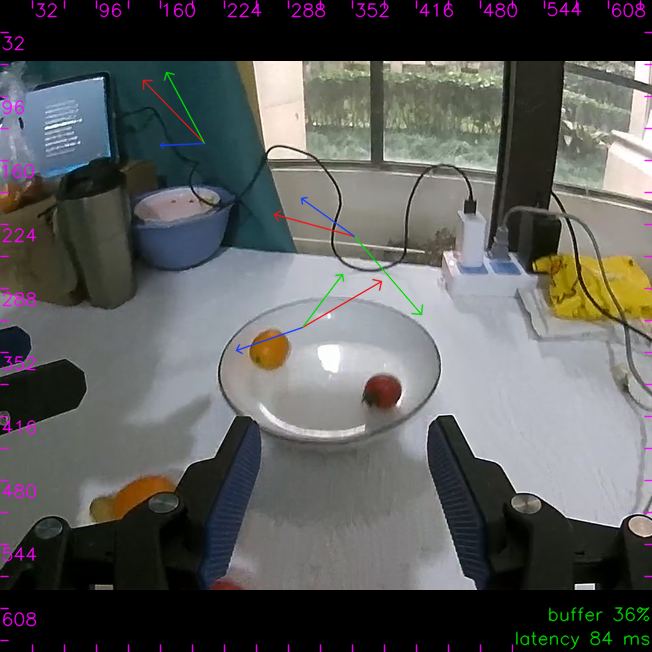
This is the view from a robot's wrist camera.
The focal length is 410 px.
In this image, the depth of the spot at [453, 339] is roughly 37.1 cm.
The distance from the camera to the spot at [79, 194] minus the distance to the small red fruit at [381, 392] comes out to 6.3 cm.
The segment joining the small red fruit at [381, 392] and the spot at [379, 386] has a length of 0.5 cm.
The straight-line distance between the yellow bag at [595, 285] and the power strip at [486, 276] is 12.4 cm.
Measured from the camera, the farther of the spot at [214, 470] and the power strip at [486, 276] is the power strip at [486, 276].
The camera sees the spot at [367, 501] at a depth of 23.6 cm.
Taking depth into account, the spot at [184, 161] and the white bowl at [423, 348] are 43.5 cm apart.
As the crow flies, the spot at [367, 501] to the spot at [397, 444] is 4.8 cm.
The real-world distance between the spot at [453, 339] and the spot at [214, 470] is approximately 31.8 cm.
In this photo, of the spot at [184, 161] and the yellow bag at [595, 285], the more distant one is the spot at [184, 161].
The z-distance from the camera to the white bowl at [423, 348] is 32.7 cm.
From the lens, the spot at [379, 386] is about 28.7 cm away.
